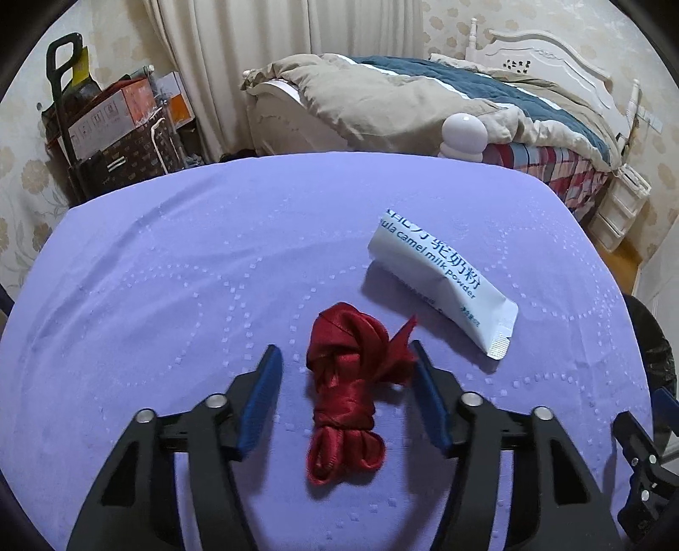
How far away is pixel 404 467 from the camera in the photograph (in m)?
0.089

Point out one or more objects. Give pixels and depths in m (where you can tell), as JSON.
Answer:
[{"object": "knotted red ribbon", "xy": [346, 381], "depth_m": 0.098}, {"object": "patterned bag", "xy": [131, 154]}, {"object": "bench", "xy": [211, 254], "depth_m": 0.169}, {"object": "white sachet", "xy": [441, 279], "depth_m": 0.117}]

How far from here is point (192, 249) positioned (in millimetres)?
174

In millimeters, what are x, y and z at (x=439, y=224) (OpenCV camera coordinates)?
(71, -44, 179)

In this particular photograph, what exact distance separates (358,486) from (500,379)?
8.6 centimetres

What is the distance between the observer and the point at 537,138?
1.183ft

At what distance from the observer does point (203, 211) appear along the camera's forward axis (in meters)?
0.203

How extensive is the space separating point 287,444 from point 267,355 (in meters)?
0.042

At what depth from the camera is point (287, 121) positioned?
78.3 cm

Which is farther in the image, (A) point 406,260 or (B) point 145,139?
(B) point 145,139

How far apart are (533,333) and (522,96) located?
1.267 m

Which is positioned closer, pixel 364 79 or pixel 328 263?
pixel 328 263

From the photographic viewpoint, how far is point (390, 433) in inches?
3.91

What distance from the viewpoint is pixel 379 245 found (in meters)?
0.130

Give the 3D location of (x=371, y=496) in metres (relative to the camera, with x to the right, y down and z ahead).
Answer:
(0.012, 0.089, 0.082)

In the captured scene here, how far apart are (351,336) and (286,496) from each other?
7.8 centimetres

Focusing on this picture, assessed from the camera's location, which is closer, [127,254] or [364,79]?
[127,254]

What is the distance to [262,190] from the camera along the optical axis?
216mm
